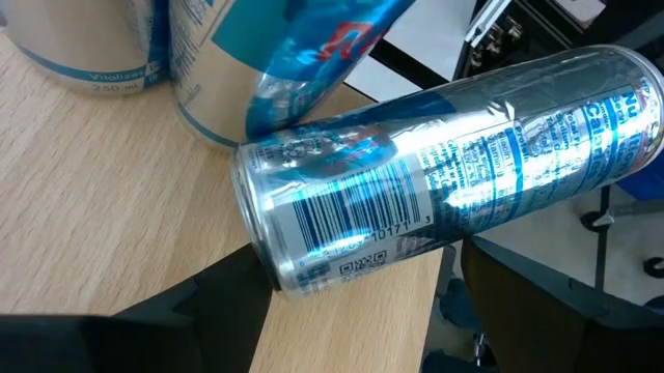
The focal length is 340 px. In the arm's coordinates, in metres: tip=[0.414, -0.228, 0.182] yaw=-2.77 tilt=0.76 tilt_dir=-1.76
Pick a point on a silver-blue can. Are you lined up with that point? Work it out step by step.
Silver-blue can: pixel (436, 177)
Where the gripper would land if lowered vertically: (365, 248)
Offset right in the image ≈ 0.003 m
Offset up in the image ≈ 0.015 m
Image right, in the arm's axes = (cos(yaw), sin(yaw)) = (cos(-2.77), sin(-2.77)) = (-0.932, -0.363)
Image up, in the arm's axes = (-sin(yaw), cos(yaw)) = (0.363, -0.932)
Move = offset right · image right + offset up · image up = 0.003 · (-0.932, -0.363) + 0.015 · (0.363, -0.932) = (0.003, -0.015) m
Target = tip + move = (0.414, -0.228) + (0.003, -0.015) = (0.417, -0.243) m
Distance to move = √(0.003² + (-0.015)²) = 0.015 m
Lined up (within 0.02 m)? 0.015 < 0.02, so yes
